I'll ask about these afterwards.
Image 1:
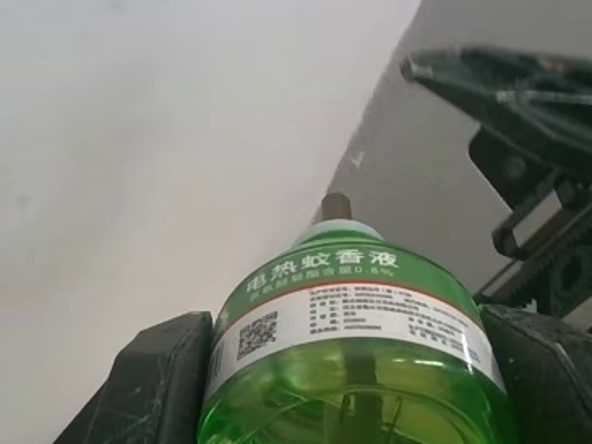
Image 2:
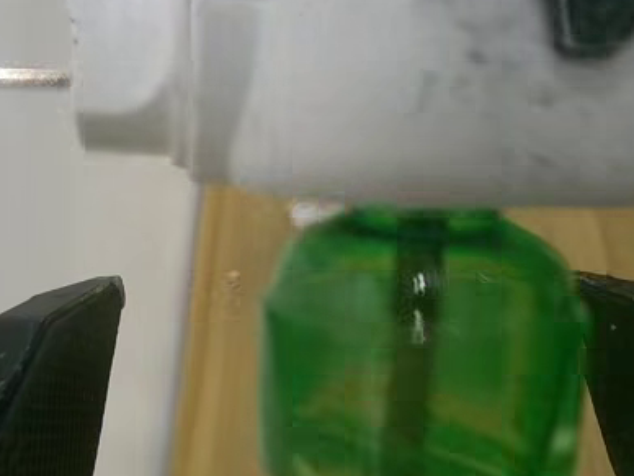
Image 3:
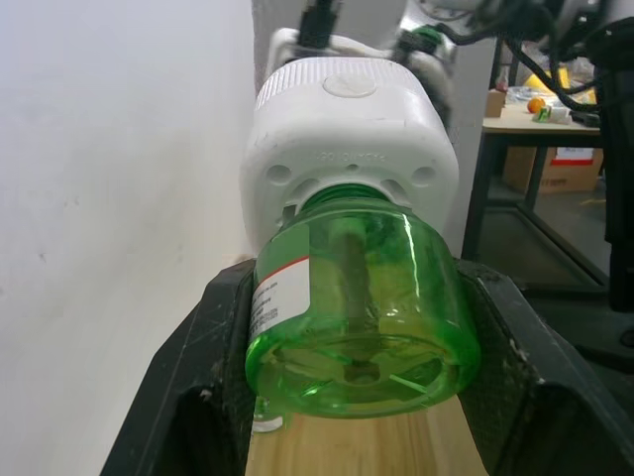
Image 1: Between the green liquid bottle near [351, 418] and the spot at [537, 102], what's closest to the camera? The green liquid bottle near [351, 418]
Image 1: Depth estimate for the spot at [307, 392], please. 0.073 m
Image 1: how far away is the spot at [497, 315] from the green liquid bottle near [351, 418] 0.027 m
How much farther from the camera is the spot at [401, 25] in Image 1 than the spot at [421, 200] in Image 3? 0.533 m
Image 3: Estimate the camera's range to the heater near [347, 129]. 0.087 m
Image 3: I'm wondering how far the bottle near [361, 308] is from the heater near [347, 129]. 0.043 m
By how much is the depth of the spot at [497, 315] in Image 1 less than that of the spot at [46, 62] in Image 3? 0.141 m
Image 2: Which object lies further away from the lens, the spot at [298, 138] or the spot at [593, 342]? The spot at [593, 342]
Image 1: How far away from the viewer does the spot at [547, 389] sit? 0.074 m
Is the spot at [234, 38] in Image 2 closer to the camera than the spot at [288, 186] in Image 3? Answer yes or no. Yes
